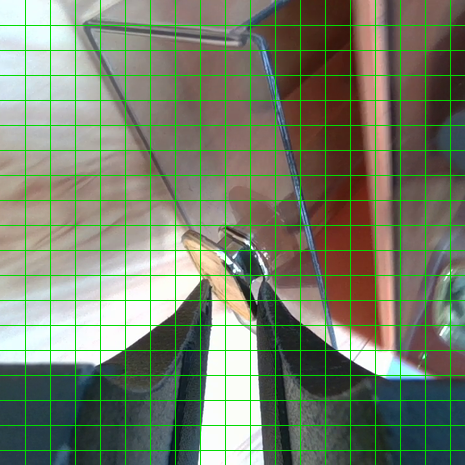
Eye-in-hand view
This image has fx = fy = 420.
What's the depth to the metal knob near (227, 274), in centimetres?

13.3

